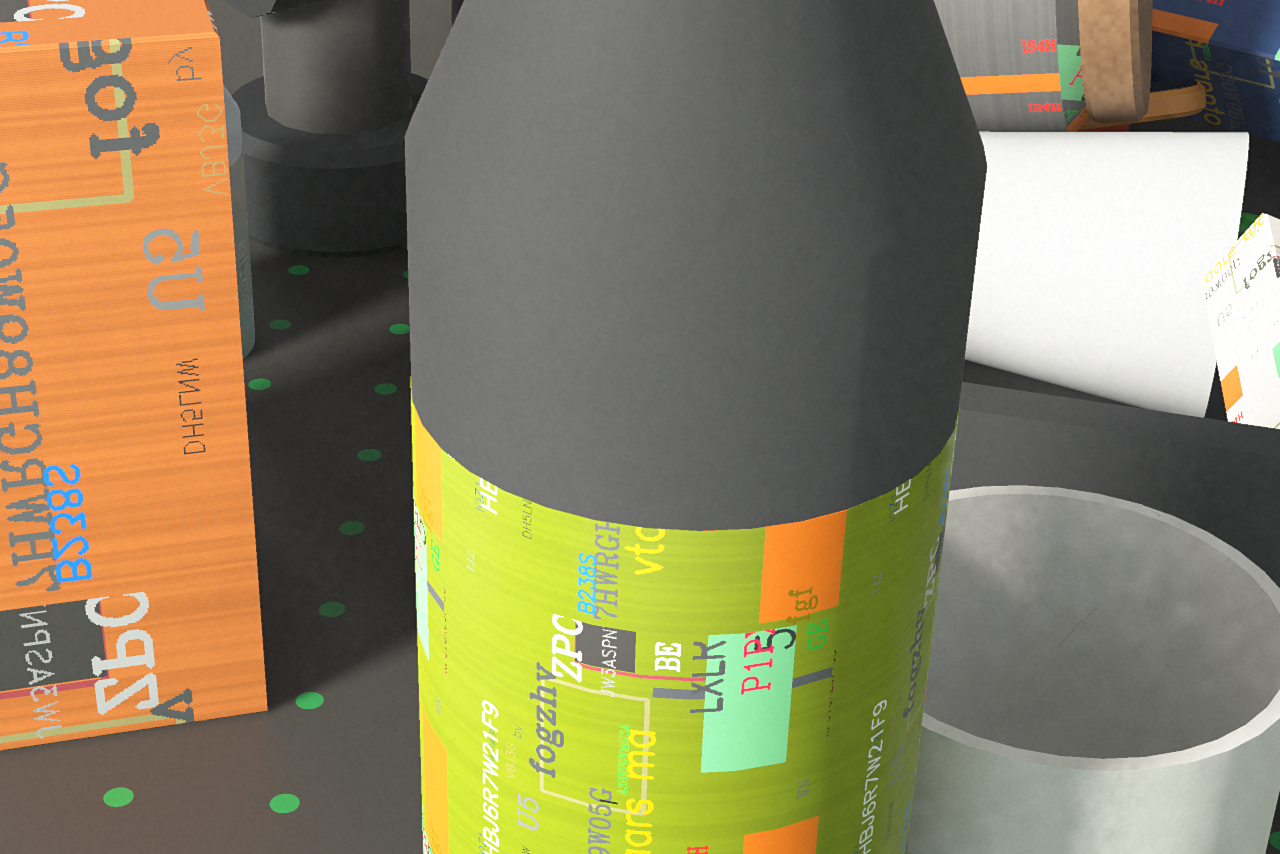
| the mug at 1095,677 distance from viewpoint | 0.442 m |
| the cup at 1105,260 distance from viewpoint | 0.557 m |
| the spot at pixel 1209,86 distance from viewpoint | 0.643 m |
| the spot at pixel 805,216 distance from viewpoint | 0.261 m |
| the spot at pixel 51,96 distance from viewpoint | 0.401 m |
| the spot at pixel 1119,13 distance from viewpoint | 0.563 m |
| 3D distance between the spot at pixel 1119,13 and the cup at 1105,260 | 0.063 m |
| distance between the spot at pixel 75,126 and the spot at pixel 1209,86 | 0.360 m |
